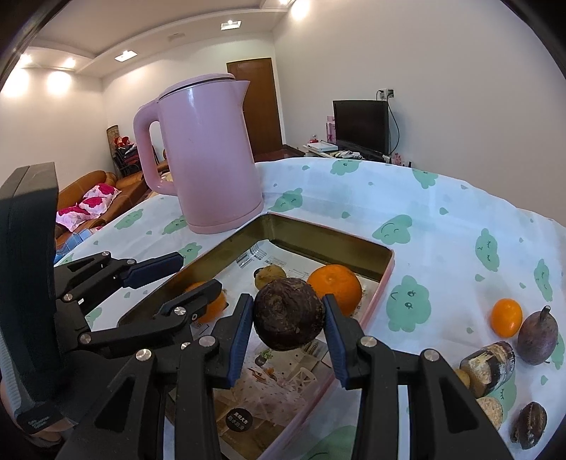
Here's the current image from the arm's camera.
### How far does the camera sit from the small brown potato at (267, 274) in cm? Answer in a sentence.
The depth of the small brown potato at (267, 274) is 19.2 cm.

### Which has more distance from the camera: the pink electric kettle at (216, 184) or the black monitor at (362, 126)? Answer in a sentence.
In terms of distance to the camera, between the black monitor at (362, 126) and the pink electric kettle at (216, 184) the larger belongs to the black monitor.

